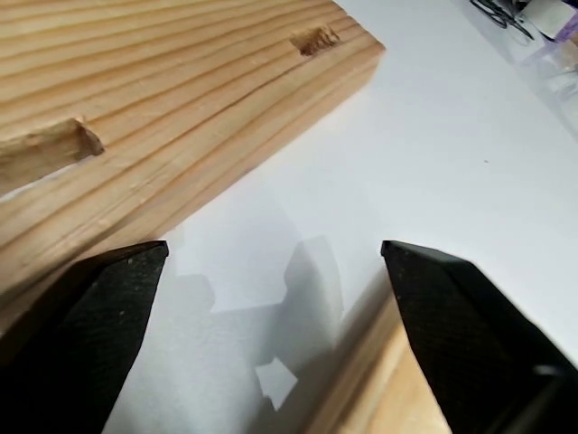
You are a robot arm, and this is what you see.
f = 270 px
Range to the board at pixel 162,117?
Maybe 10.0 cm.
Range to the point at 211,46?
Maybe 12.4 cm.
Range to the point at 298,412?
Maybe 9.0 cm.
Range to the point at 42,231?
Maybe 7.4 cm.
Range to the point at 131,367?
Maybe 8.2 cm.
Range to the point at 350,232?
Maybe 12.6 cm.
